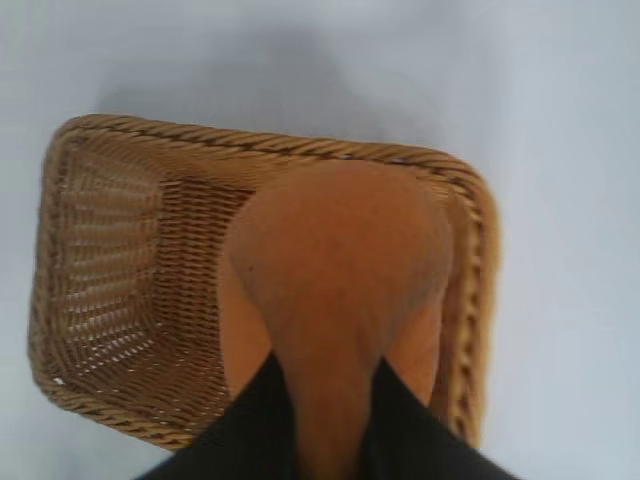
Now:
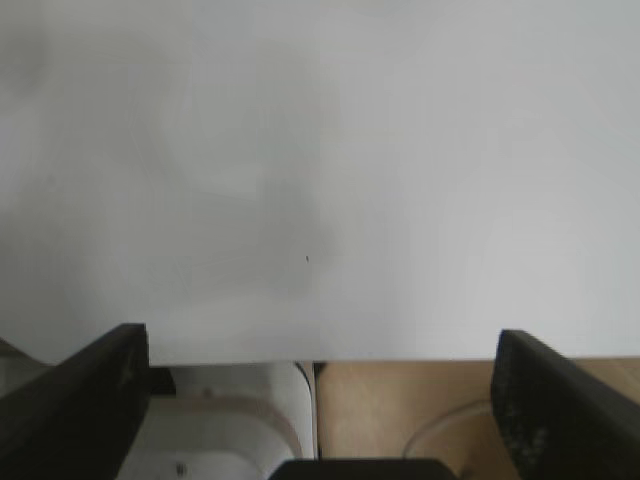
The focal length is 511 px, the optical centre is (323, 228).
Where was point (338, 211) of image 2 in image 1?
out of view
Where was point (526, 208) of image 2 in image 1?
out of view
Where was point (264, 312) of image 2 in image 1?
out of view
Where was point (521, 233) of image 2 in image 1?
out of view
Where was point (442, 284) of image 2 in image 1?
out of view
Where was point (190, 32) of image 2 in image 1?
out of view
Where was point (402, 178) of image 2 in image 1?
out of view
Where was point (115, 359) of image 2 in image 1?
on the gripper
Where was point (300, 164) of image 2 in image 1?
out of view
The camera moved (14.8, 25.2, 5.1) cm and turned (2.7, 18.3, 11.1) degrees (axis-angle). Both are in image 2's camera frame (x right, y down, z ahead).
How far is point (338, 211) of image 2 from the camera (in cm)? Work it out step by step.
Same point in image 1: out of view, so can't triangulate
Estimated depth ≈ 27.6 cm
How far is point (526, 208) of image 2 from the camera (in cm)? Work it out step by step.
Same point in image 1: out of view, so can't triangulate
Estimated depth ≈ 27.4 cm
